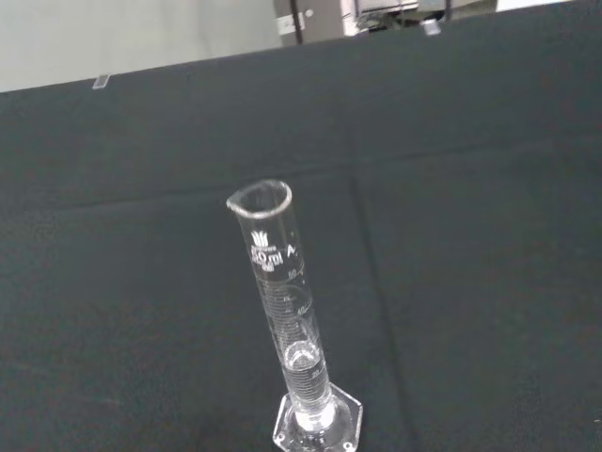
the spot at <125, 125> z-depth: 76 centimeters
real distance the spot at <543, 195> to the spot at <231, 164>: 33 centimeters
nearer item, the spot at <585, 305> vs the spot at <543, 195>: the spot at <585, 305>
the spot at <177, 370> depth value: 44 centimeters
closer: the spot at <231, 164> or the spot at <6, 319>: the spot at <6, 319>
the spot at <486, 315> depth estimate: 44 centimeters
